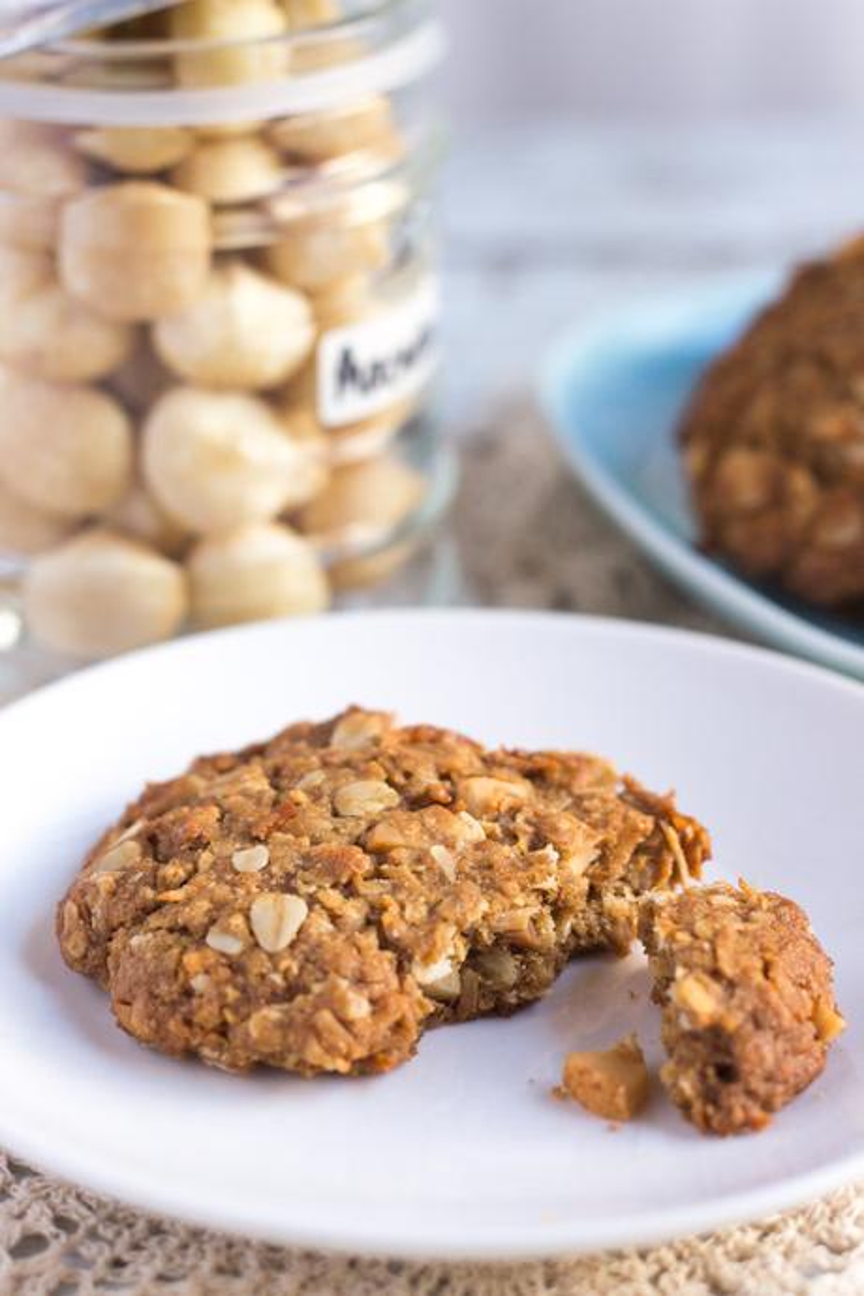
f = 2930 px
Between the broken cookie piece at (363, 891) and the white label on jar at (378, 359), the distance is 9cm.
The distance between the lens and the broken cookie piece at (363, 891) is 27cm.
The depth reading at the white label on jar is 35cm.
